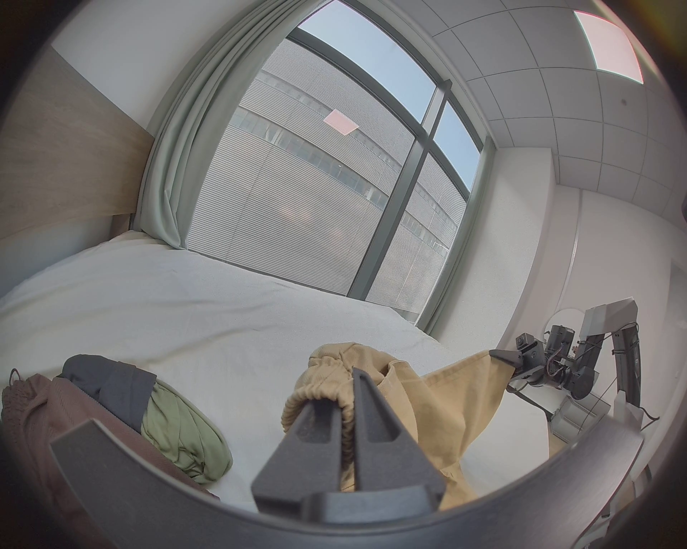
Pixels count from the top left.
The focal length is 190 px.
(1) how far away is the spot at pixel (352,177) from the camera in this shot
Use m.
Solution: The camera is 1.27 m from the spot at pixel (352,177).
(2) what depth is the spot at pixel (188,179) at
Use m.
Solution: The depth is 0.68 m.
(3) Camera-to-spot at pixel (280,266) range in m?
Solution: Maybe 1.22 m.
